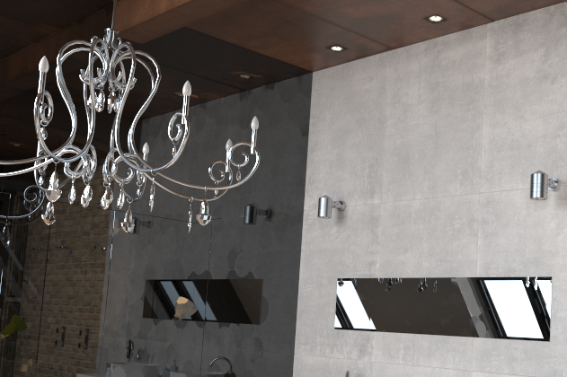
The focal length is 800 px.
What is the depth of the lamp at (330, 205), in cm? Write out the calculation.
Opposite edges: (317, 207), (345, 207)
Physical size: about 20.7 cm
Apparent size = 345 - 317 = 28 px
Depth = focal length * physical size / apparent size = 800 * 20.7 / 28 = 591.4 cm
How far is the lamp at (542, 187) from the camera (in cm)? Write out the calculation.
Opposite edges: (530, 185), (560, 185)
Physical size: about 17.3 cm
Apparent size = 560 - 530 = 30 px
Depth = focal length * physical size / apparent size = 800 * 17.3 / 30 = 461.3 cm
